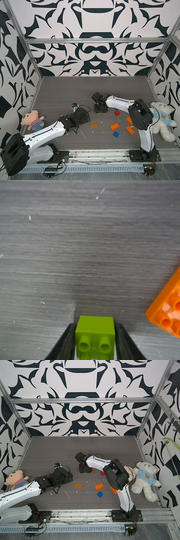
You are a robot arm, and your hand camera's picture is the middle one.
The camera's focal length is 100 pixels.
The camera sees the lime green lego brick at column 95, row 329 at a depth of 8.1 centimeters.
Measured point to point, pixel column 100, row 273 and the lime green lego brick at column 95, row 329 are 4.3 centimeters apart.
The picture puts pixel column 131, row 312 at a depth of 8.9 centimeters.
